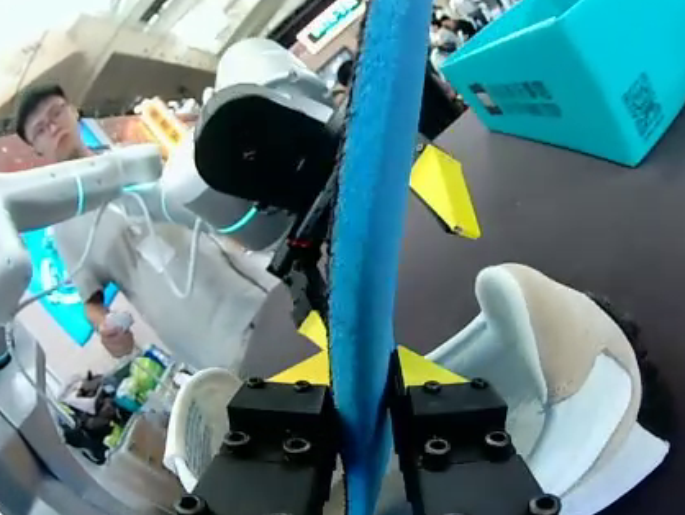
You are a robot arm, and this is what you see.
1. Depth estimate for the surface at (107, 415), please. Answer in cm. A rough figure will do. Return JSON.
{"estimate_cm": 157}
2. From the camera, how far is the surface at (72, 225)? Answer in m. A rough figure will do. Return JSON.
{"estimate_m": 0.73}
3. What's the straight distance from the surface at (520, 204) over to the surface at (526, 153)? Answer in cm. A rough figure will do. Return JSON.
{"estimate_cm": 10}
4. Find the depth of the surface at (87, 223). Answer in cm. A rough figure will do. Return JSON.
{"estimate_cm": 73}
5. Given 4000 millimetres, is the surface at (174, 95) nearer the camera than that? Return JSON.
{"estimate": false}
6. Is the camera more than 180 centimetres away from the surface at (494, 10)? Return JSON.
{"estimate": true}
